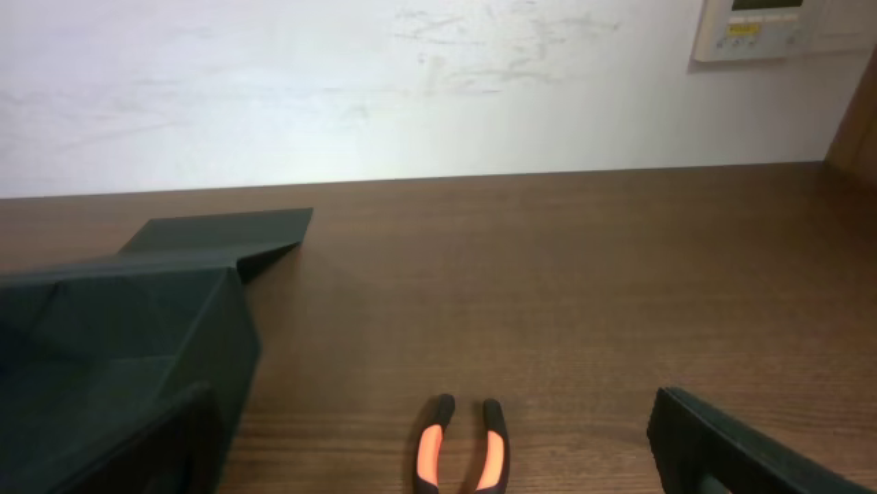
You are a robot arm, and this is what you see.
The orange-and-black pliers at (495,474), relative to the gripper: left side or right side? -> right
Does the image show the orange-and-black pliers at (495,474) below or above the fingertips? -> below
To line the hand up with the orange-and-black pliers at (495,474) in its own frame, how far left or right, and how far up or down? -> right 3.2 cm, down 14.0 cm
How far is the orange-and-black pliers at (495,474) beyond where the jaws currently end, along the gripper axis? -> approx. 9.4 cm
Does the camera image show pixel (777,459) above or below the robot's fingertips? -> below
